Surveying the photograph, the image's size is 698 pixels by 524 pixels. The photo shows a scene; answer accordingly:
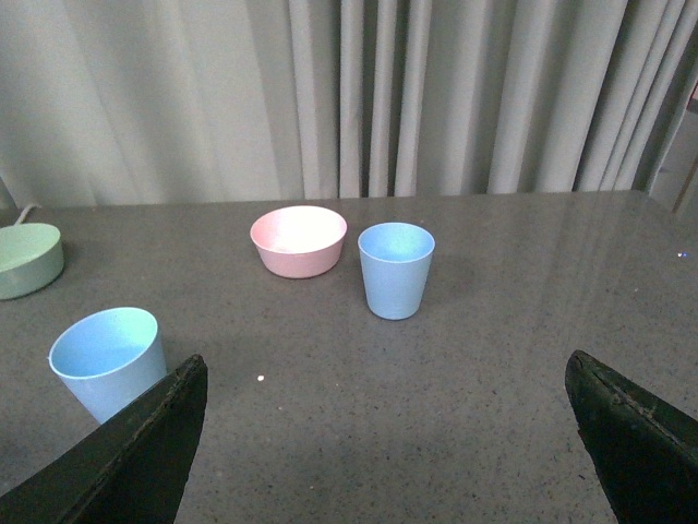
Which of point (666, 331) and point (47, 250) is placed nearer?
point (666, 331)

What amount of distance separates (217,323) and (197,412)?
0.379 m

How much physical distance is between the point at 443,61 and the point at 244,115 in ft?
0.968

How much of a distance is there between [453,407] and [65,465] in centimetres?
33.5

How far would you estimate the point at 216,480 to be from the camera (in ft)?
1.024

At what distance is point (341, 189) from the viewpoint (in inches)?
27.77

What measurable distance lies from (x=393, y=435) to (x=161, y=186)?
1.859ft

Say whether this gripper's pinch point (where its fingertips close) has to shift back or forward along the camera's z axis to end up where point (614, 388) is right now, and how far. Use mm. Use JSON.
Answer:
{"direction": "back", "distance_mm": 17}

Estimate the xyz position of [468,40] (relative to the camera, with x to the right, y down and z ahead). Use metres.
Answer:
(0.162, -0.308, 0.587)

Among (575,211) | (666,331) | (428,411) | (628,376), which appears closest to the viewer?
(428,411)

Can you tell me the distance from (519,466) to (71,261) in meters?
0.571

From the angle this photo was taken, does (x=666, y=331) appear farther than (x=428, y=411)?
Yes

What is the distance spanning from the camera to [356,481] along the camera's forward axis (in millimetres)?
309

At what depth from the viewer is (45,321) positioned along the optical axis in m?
0.465

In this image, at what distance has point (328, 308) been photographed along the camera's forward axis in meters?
0.474

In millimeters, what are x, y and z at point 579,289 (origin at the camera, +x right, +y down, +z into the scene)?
(263, 26, 493)

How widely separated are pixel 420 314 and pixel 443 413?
126 mm

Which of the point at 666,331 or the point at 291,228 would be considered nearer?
the point at 666,331

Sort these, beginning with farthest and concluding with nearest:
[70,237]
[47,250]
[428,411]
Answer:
[70,237] → [47,250] → [428,411]

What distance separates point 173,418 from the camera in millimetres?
82

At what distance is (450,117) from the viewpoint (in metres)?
0.660

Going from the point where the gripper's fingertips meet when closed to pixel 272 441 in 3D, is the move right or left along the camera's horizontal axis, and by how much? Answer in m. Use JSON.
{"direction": "left", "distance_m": 0.068}

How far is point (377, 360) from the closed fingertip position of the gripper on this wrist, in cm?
31.4

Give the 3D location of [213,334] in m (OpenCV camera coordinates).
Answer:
(-0.139, 0.069, 0.442)

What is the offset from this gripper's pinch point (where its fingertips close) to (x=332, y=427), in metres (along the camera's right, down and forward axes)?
(-0.022, 0.106, 0.247)

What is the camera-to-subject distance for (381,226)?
1.523 ft

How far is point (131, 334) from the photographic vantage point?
0.360 meters
